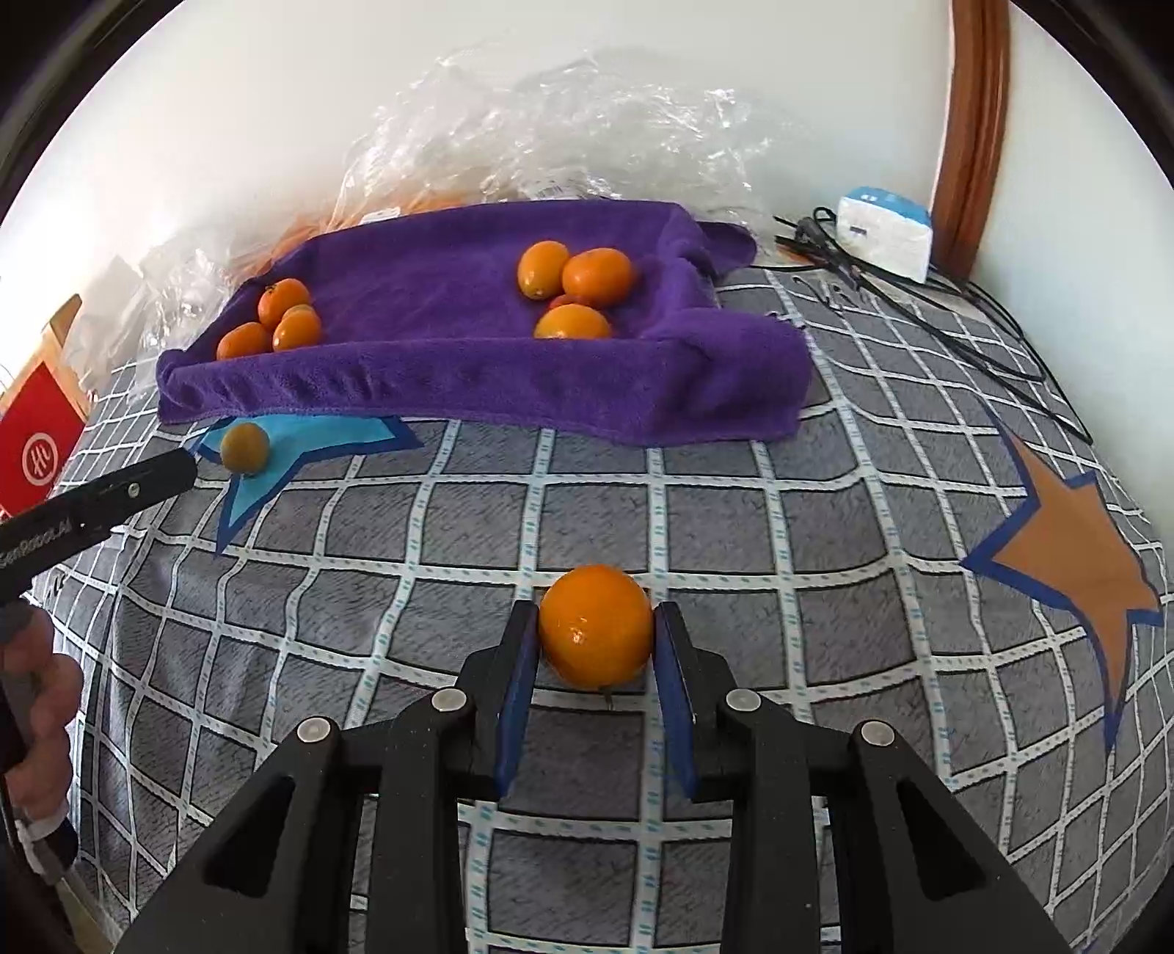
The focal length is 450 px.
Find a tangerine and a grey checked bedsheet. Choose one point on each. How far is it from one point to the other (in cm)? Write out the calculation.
Tangerine: at (596, 614), depth ≈ 10.6 cm
Grey checked bedsheet: at (808, 558), depth ≈ 14.0 cm
Gap across the image ≈ 7.2 cm
Depth gap = 14.0 - 10.6 = 3.4 cm
Straight-line distance = √(gap across the image² + depth gap²) = √(7.2² + 3.4²) = 8.0 cm
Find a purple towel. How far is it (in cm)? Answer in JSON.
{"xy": [422, 306], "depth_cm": 25.1}
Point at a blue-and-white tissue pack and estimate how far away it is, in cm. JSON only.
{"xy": [882, 227], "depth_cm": 27.3}
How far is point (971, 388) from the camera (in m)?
0.20
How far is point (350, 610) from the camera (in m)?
0.14
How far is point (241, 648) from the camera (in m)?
0.12
